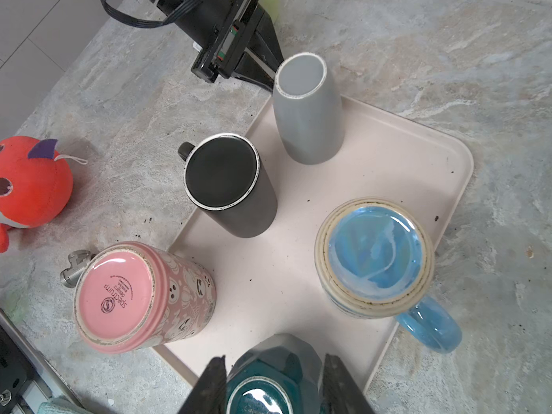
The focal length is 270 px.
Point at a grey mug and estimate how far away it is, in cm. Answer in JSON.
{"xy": [306, 97], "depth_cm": 27.0}
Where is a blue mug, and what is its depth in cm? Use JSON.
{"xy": [372, 248], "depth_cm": 19.2}
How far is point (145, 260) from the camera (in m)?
0.22
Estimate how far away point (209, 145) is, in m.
0.27
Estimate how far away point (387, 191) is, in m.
0.32
